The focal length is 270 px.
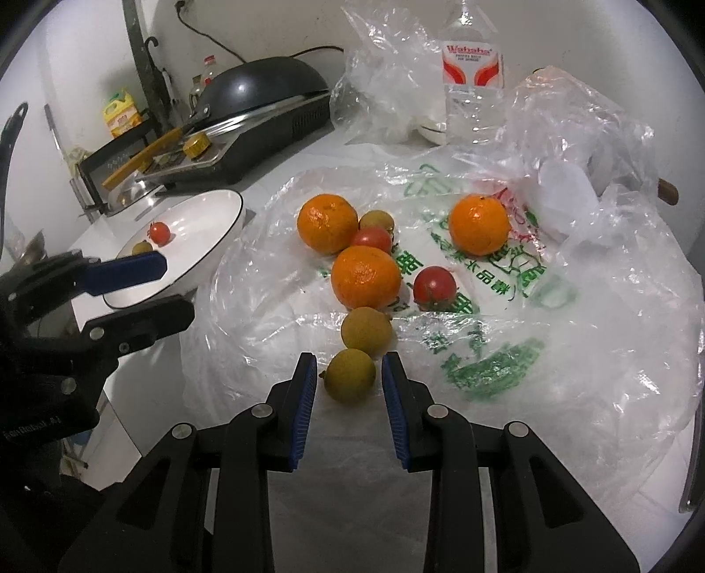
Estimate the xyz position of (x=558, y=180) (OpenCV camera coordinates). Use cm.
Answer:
(14.3, -7.3, 13.3)

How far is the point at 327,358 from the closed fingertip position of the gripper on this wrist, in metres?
0.021

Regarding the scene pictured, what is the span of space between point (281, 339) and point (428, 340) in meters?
0.086

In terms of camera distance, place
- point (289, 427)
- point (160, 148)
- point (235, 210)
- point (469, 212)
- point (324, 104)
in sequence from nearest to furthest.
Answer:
point (289, 427) < point (469, 212) < point (235, 210) < point (160, 148) < point (324, 104)

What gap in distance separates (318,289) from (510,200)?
0.152 meters

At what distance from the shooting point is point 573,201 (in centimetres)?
13.3

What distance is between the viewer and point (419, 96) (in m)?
0.257

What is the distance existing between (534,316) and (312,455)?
14.7cm

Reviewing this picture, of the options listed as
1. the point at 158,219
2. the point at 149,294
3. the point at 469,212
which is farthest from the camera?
the point at 158,219

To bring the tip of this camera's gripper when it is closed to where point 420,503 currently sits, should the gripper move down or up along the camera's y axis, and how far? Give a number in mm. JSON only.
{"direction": "down", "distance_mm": 56}

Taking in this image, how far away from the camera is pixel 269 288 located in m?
0.182

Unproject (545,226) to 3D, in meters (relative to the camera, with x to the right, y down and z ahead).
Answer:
(0.141, -0.044, 0.153)

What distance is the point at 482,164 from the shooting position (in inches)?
6.74

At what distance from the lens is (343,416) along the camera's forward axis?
0.401 feet

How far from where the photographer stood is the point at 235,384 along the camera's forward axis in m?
0.141

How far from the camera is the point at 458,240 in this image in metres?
0.176

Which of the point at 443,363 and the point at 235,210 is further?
the point at 235,210

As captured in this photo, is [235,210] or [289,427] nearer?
[289,427]

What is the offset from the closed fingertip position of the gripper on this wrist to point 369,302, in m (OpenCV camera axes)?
(0.010, -0.029, 0.014)

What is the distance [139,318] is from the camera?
0.091 metres

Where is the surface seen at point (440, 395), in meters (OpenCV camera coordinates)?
(0.045, 0.052, 0.121)

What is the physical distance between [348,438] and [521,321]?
0.117 m

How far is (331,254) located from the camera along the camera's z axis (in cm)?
19.8

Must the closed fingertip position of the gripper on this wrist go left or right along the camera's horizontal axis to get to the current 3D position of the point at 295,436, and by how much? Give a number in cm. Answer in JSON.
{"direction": "left", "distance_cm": 1.7}

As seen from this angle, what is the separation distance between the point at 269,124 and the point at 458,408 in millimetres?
421

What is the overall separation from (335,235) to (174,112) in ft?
3.651
